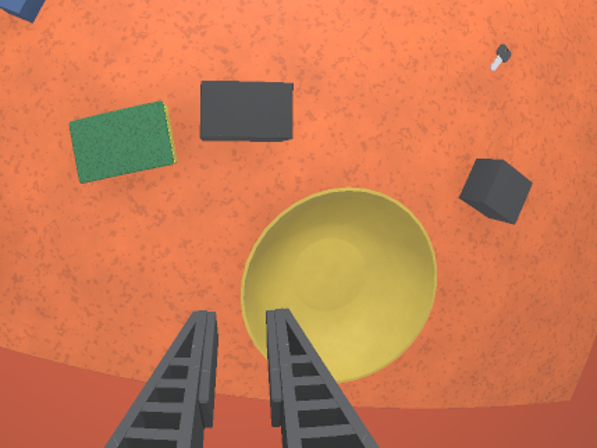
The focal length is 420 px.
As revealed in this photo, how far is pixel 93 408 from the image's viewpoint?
116.7 centimetres

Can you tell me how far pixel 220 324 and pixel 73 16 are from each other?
1.196ft

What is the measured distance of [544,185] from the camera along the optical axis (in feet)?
1.60

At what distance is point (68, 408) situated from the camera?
45.29 inches

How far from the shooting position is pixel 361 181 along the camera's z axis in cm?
43.7

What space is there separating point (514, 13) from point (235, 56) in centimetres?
36.1

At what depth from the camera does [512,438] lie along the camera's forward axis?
5.084 feet

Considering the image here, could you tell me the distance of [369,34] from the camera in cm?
41.4

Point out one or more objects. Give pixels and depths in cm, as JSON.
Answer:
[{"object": "box", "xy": [247, 112], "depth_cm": 33.3}, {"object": "bowl", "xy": [344, 278], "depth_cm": 44.6}, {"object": "sponge", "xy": [123, 142], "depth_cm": 34.7}, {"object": "block", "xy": [496, 189], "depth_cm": 41.3}]

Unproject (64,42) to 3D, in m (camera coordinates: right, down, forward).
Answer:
(-0.235, -0.187, 0.353)

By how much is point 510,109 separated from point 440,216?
165mm

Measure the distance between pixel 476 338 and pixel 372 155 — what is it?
0.28 metres

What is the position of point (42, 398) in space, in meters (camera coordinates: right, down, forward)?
(-0.837, 0.592, 1.127)

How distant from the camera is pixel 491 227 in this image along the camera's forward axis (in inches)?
18.87

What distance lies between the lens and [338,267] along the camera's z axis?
443 millimetres
